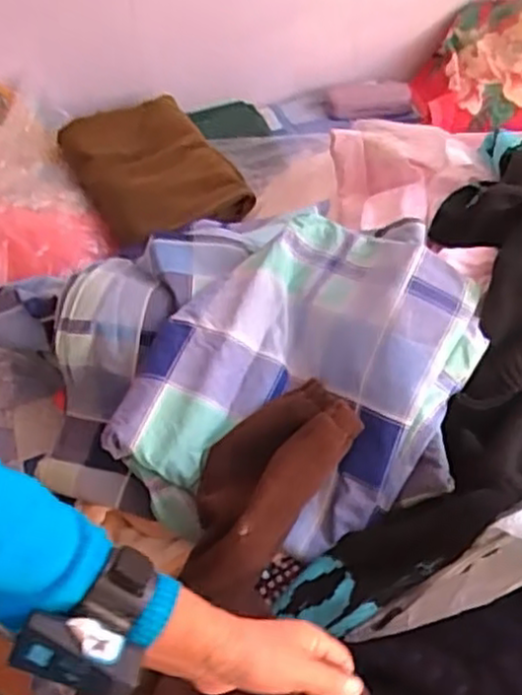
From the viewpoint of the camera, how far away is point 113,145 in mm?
1249

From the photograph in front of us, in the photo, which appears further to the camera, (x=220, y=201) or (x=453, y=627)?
(x=220, y=201)

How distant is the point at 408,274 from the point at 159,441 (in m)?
0.326

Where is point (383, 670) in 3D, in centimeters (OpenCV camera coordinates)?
(11.0, 29.1, 59.4)

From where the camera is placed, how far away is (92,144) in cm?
125.2

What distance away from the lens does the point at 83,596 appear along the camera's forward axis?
0.417 meters

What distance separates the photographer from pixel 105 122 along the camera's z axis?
1.267 meters

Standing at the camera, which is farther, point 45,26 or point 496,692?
point 45,26

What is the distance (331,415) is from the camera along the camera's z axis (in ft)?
2.405

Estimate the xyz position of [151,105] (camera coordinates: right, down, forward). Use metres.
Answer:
(-0.183, -0.405, 1.320)

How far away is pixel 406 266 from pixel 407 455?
0.206 m

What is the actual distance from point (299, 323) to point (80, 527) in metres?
0.454

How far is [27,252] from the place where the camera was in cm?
114.4

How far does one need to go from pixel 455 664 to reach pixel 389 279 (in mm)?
409

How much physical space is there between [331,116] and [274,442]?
838 millimetres

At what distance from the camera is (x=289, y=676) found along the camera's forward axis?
44.4cm

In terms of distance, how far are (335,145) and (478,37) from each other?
19.16 inches

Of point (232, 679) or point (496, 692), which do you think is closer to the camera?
point (232, 679)

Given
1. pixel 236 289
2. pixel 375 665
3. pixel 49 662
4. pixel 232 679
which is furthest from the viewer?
pixel 236 289

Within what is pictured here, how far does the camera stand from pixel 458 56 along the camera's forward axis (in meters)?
1.378

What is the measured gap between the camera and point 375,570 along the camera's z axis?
27.35 inches

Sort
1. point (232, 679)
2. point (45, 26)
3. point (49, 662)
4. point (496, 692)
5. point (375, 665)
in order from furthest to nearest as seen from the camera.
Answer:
point (45, 26), point (375, 665), point (496, 692), point (232, 679), point (49, 662)

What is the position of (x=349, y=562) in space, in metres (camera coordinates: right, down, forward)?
(0.093, 0.226, 0.710)
